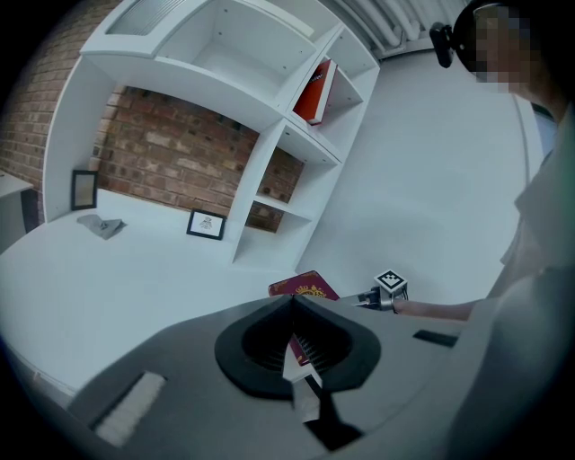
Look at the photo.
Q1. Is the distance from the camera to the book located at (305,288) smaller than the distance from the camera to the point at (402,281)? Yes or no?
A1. No

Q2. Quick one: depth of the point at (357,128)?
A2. 46.4 centimetres

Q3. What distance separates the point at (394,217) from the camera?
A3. 60.4 centimetres

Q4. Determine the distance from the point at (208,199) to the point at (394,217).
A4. 93.4 centimetres

